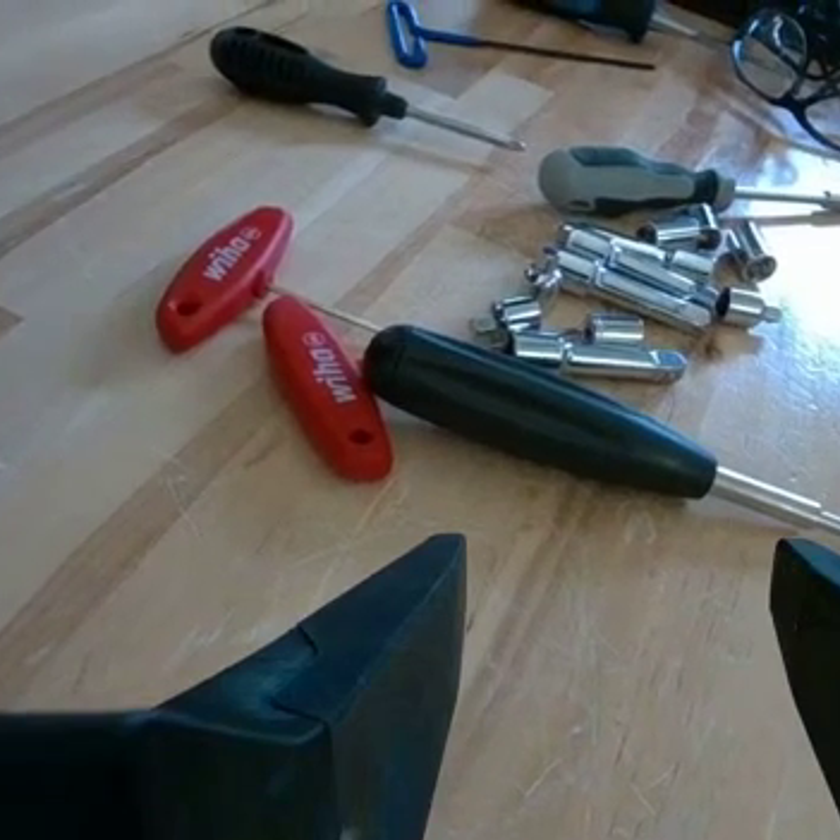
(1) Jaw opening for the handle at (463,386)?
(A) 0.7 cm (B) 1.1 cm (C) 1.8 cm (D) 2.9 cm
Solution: (D)
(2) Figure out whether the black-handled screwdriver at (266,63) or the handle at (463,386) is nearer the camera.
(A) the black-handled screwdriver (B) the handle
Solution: (B)
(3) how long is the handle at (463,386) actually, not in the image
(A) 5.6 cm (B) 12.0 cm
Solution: (B)
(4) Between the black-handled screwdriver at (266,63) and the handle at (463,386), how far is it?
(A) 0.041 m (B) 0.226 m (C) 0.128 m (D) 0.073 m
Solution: (B)
